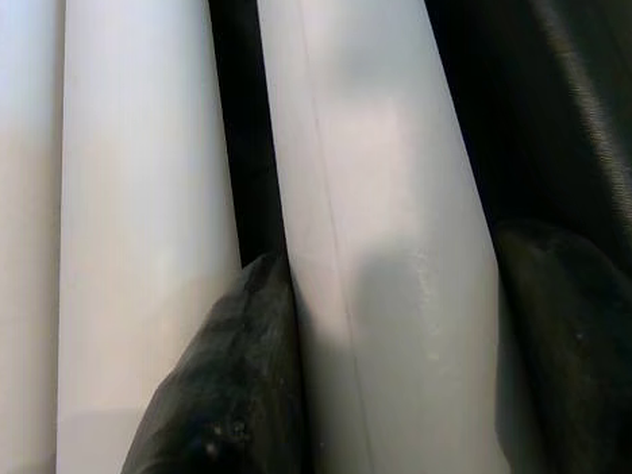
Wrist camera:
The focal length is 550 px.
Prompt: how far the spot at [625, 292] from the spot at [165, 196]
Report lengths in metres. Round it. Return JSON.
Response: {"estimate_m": 0.07}

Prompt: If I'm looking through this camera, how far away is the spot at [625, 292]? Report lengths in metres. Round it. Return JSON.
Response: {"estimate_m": 0.06}

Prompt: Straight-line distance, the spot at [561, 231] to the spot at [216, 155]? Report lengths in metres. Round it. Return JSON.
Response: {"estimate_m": 0.06}

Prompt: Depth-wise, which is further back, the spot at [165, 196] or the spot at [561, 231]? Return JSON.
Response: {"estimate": "spot at [165, 196]"}

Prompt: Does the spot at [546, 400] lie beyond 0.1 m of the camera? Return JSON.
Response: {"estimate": false}

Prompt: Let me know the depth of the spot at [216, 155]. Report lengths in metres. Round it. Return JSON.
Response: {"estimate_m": 0.11}

